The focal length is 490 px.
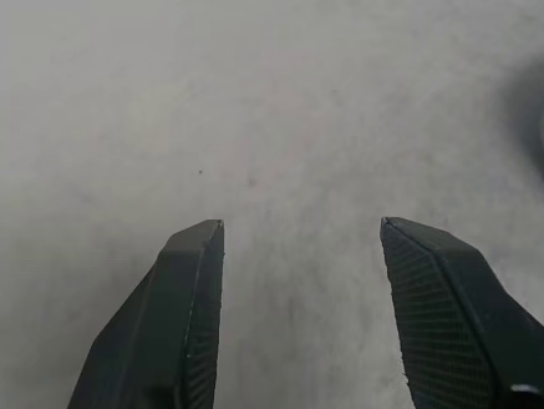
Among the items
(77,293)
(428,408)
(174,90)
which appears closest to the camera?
(428,408)

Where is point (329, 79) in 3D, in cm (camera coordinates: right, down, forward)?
(2.4, -5.2, 20.3)

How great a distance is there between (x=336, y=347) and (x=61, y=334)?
0.243 feet

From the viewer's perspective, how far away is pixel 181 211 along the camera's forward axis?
0.522ft

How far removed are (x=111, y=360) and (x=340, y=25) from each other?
0.643ft

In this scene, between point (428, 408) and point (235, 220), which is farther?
point (235, 220)

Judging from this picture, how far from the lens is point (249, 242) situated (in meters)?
0.154

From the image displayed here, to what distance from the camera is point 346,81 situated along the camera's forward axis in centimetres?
20.3

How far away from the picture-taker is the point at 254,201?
0.164m

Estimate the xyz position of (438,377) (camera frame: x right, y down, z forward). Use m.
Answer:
(0.025, 0.026, 0.074)

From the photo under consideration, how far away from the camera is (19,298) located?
13.5cm

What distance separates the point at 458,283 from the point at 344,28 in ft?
0.579

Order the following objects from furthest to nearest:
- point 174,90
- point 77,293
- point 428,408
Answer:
point 174,90
point 77,293
point 428,408

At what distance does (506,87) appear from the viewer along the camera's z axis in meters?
0.207

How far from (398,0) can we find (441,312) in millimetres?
204

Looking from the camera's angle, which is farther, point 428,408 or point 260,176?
point 260,176

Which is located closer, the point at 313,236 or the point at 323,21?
the point at 313,236

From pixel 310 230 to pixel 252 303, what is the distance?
0.032 metres

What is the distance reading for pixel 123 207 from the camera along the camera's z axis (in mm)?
158

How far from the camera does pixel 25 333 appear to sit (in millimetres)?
129

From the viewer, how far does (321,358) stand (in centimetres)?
13.3

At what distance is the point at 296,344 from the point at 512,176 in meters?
0.102

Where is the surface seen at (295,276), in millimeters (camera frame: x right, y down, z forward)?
(7, 21, 148)
